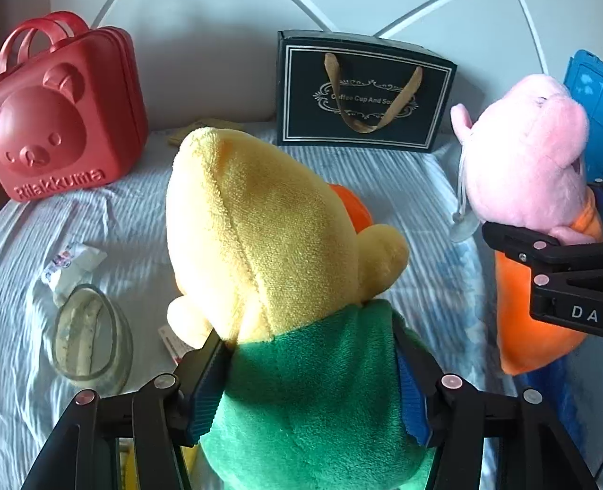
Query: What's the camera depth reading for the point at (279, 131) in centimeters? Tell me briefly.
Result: Roughly 44.1 cm from the viewpoint.
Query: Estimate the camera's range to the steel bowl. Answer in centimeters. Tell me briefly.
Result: I don't see a steel bowl.
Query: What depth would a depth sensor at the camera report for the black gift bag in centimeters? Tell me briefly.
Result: Maybe 39.7 cm.
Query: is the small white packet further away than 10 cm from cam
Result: yes
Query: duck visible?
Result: yes
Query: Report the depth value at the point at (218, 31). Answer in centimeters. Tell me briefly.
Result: Maybe 39.6 cm.
